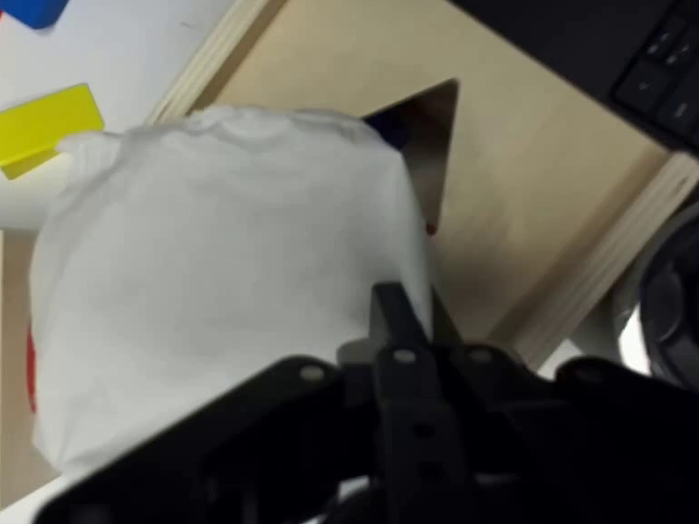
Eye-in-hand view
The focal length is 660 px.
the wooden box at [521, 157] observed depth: 20 centimeters
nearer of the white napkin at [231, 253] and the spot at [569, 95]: The white napkin at [231, 253]
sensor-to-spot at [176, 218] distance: 17 centimeters
